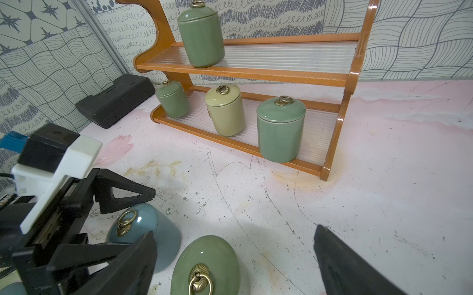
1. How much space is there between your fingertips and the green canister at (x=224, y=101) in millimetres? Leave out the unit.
273
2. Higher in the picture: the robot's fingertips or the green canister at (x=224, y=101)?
The green canister at (x=224, y=101).
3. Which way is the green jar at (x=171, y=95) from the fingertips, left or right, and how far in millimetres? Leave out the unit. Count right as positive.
-169
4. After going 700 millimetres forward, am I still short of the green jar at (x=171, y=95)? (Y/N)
N.
